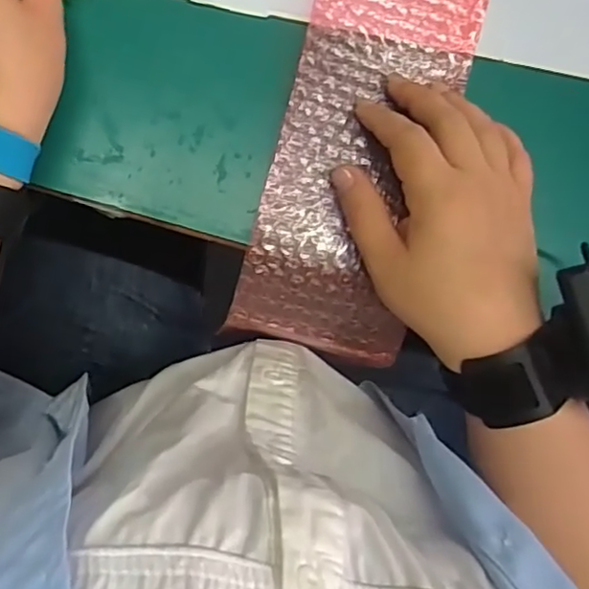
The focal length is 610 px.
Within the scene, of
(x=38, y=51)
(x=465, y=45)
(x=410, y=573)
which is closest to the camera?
(x=410, y=573)

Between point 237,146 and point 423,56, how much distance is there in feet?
0.39

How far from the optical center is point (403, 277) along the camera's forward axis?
31.0cm

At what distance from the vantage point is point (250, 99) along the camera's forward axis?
1.090ft

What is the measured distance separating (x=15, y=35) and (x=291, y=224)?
165 millimetres

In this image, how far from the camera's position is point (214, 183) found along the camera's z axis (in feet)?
1.08

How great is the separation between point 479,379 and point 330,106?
6.36 inches

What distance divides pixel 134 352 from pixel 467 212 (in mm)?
289

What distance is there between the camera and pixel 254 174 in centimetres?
33.4

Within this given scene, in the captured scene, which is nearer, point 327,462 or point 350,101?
point 327,462

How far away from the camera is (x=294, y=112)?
12.90 inches

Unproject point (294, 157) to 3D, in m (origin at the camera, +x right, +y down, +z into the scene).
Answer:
(0.000, -0.075, 0.331)

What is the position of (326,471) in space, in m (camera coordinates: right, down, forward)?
(0.013, 0.078, 0.288)

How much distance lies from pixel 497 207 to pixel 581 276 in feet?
0.16

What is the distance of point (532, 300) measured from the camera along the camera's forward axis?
0.33 m

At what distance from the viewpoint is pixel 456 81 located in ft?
1.14

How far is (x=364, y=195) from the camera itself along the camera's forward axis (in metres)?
0.32

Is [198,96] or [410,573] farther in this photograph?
[198,96]

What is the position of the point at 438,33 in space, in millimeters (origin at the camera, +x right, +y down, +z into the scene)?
(82, -149, 341)

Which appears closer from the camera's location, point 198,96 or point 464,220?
point 464,220

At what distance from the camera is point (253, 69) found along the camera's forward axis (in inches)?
13.11

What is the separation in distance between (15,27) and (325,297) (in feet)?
0.68

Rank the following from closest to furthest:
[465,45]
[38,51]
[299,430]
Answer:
[38,51] < [299,430] < [465,45]
